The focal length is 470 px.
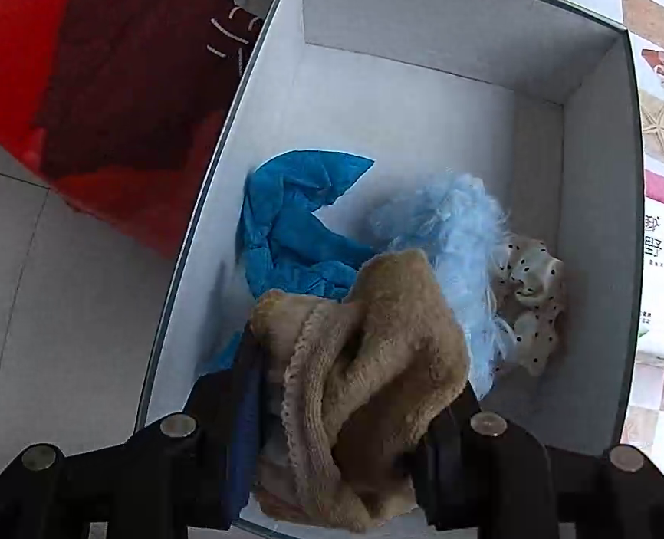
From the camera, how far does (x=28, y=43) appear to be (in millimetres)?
485

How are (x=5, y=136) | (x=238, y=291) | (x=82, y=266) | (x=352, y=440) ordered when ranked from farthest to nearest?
(x=82, y=266) > (x=5, y=136) > (x=238, y=291) > (x=352, y=440)

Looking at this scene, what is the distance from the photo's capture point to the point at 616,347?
189mm

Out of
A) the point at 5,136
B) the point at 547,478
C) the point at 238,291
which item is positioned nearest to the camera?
the point at 547,478

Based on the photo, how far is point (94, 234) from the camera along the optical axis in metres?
0.84

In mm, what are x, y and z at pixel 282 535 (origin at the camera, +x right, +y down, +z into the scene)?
(-19, 106, 165)

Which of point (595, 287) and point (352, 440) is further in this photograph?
point (595, 287)

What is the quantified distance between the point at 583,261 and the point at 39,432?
3.228ft

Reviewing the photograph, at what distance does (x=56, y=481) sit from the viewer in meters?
0.06

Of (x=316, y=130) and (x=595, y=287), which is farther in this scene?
(x=316, y=130)

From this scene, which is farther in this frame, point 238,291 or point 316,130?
point 316,130

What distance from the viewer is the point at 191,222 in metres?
0.19

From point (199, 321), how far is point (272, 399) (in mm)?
138

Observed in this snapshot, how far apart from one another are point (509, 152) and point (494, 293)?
101 mm

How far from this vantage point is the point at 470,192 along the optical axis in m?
0.24

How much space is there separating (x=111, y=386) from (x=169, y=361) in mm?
731

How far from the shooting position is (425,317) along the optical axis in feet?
0.30

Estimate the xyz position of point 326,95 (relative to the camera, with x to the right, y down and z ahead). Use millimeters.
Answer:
(-4, -116, 300)

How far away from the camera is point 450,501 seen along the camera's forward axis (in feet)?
0.23

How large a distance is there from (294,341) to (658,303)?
223mm

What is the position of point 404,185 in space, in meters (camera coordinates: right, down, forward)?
(0.045, -0.052, 0.289)

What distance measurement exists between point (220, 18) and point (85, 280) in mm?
558

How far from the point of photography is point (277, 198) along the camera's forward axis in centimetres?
24.8
